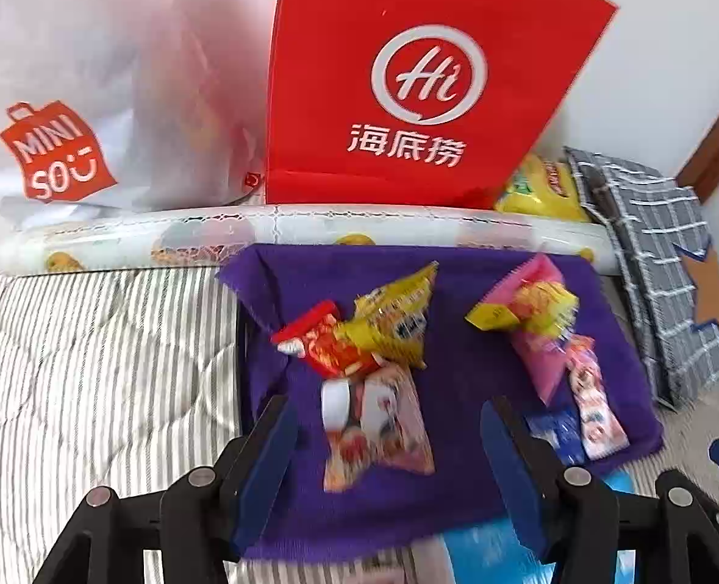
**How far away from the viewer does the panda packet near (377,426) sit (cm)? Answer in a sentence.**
From the viewpoint of this photo, the panda packet near (377,426) is 18.2 cm away.

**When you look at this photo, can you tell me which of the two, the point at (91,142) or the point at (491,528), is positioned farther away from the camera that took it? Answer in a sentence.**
Of the point at (91,142) and the point at (491,528), the camera is farther from the point at (91,142).

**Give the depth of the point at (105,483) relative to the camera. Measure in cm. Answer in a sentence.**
The camera is separated from the point at (105,483) by 18.4 cm.

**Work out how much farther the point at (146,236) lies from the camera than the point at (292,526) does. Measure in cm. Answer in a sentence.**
The point at (146,236) sits deeper in the scene than the point at (292,526), by 7.0 cm.

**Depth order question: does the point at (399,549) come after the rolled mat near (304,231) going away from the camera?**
no

